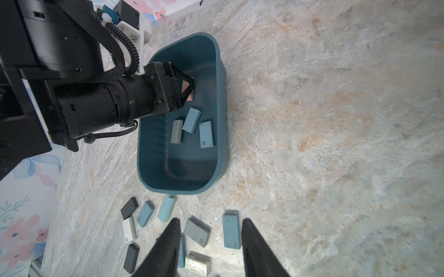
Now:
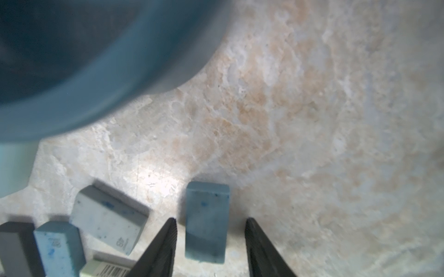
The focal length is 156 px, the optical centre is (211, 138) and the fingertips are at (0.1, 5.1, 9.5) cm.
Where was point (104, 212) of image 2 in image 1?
[195, 227]
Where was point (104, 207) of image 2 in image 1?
[195, 225]
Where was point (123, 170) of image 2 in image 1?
[201, 211]
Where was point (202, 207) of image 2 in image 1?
[228, 222]
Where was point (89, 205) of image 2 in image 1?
[190, 224]
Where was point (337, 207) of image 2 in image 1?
[280, 221]
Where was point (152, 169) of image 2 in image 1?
[211, 209]
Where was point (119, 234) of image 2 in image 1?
[200, 236]
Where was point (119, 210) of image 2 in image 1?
[200, 226]
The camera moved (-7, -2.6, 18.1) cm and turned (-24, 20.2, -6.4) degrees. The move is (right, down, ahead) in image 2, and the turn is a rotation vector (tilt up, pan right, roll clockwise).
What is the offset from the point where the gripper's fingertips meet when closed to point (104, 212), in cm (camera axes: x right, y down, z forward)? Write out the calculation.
Match in image 1: (195, 227)
Lens distortion: small, but non-square pixels can throw off triangulation
Depth by eye ≈ 9.6 cm
Right of the camera ≈ -6.6 cm
Down from the camera ≈ 4.3 cm
Offset = (right, down, depth) - fingertips = (-6.6, 4.3, 9.6) - (0.1, 5.1, 9.5) = (-6.7, -0.8, 0.1) cm
Is that point where the fingertips would close? no
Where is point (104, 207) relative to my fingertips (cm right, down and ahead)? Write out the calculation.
Match in image 1: (195, 225)
Lens distortion: small, but non-square pixels can throw off triangulation
Depth by eye ≈ 9.6 cm
Right of the camera ≈ -6.6 cm
Down from the camera ≈ 4.0 cm
Offset = (right, down, depth) - fingertips = (-6.6, 4.0, 9.6) - (0.1, 5.1, 9.5) = (-6.7, -1.1, 0.1) cm
Is that point where the fingertips would close? no
